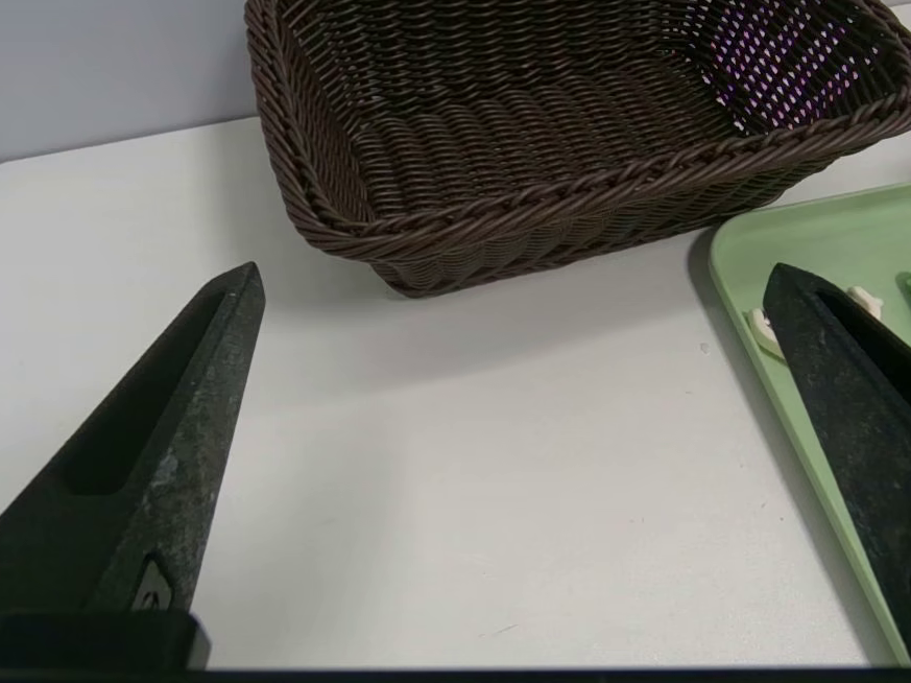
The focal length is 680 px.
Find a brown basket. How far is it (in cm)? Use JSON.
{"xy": [586, 110], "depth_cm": 42.4}
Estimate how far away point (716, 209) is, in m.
0.36
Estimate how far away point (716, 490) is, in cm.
30.4
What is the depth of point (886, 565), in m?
0.09
